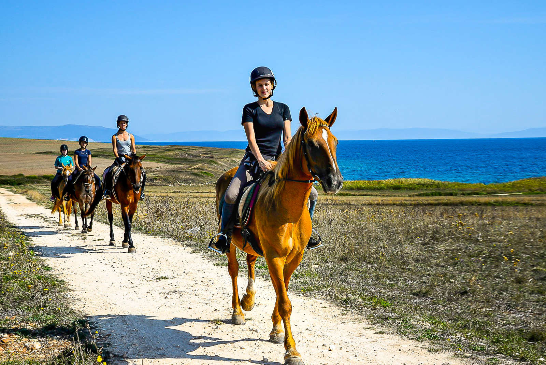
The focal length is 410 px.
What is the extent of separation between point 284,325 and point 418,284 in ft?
12.1

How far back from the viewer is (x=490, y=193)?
34906 millimetres

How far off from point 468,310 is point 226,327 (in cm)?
365

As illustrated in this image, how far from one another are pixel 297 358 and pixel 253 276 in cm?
190

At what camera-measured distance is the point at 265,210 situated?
4859 millimetres

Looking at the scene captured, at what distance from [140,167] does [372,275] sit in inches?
288

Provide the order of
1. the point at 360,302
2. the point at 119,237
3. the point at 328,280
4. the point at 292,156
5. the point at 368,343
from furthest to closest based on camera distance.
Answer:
1. the point at 119,237
2. the point at 328,280
3. the point at 360,302
4. the point at 368,343
5. the point at 292,156

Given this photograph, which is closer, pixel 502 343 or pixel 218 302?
pixel 502 343

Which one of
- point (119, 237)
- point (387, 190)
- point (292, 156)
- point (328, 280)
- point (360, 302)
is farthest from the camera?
point (387, 190)

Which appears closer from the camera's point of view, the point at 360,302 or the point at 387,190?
the point at 360,302

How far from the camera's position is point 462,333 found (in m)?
5.46

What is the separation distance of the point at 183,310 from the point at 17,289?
279 cm

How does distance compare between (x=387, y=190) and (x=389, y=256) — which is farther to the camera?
(x=387, y=190)

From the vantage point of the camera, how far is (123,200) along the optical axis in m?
12.2

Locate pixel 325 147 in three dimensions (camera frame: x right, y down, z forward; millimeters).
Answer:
(513, -344, 4004)

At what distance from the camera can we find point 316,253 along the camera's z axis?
10.0 meters

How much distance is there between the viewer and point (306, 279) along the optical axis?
8242mm

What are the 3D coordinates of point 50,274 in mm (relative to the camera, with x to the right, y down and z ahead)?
(-4615, 1896, 8477)

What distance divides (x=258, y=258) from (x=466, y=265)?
481 cm

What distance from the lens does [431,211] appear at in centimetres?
1598

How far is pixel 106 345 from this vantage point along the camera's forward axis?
16.8 ft

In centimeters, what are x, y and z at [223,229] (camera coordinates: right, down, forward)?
(-71, 68, 586)

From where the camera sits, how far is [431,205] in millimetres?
24234
